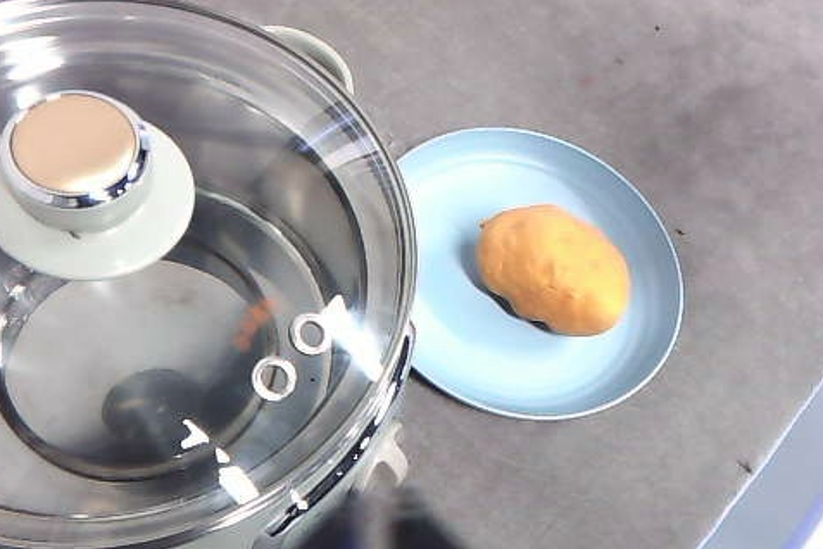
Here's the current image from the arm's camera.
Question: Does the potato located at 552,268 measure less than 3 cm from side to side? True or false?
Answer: false

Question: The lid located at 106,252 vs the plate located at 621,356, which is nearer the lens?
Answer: the lid

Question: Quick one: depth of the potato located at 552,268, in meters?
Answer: 0.439 m

